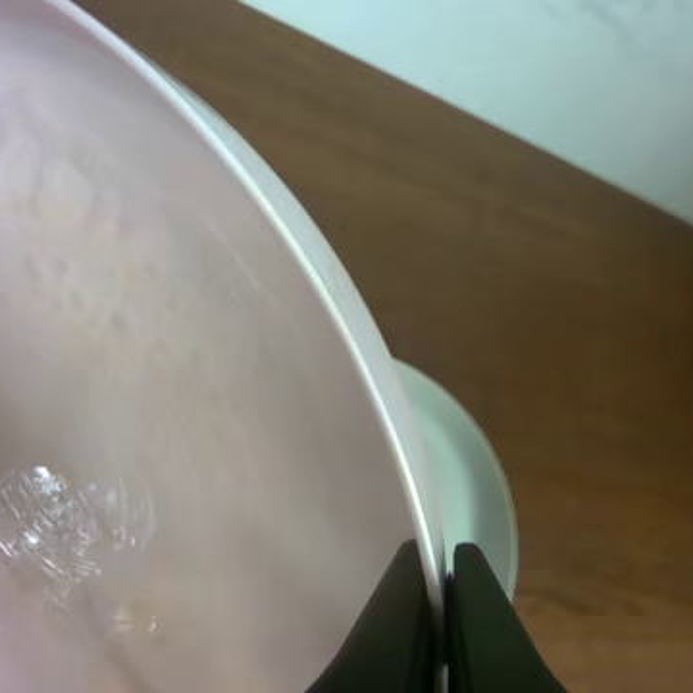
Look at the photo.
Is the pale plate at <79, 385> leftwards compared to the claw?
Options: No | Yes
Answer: Yes
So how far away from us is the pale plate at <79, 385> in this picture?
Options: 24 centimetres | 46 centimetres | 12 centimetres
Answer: 12 centimetres
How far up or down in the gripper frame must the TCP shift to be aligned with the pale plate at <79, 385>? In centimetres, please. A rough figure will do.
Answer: up by 1 centimetre
